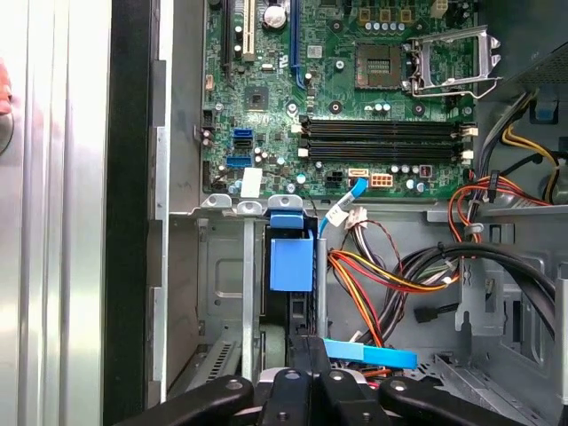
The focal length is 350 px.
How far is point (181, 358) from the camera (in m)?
0.256
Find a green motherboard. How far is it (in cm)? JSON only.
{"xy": [306, 75], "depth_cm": 30.8}
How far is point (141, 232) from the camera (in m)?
0.159
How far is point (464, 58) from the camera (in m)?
0.314
